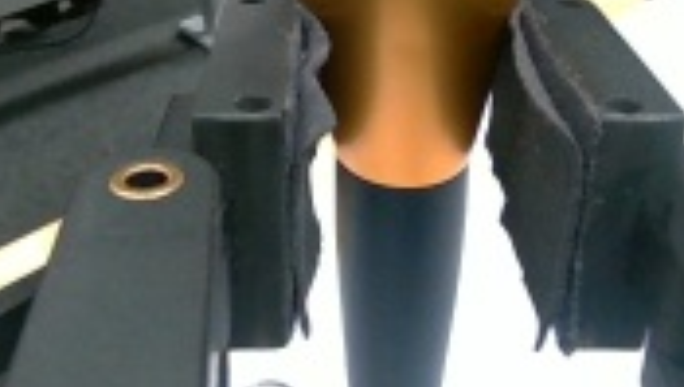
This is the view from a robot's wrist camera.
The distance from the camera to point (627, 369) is 0.35 m.
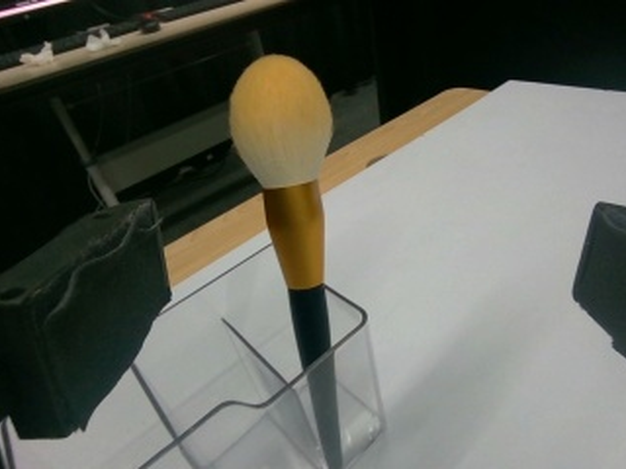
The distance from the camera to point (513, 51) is 1.11 m.
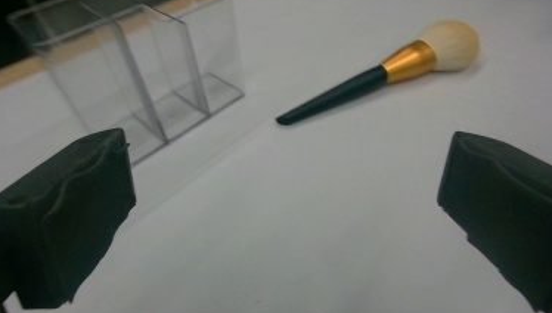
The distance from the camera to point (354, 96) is 0.26 m.
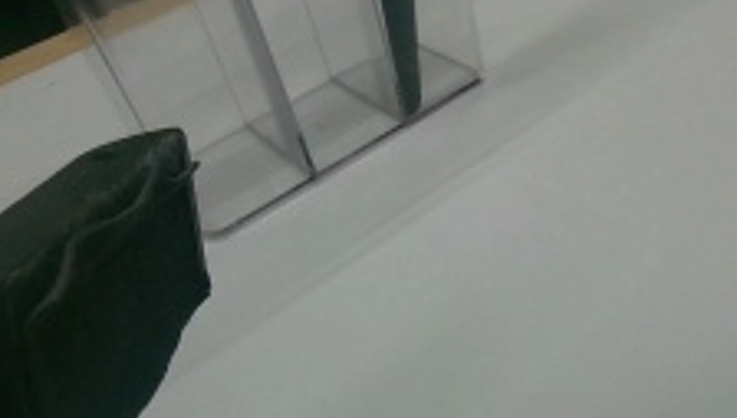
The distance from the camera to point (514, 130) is 0.26 m.
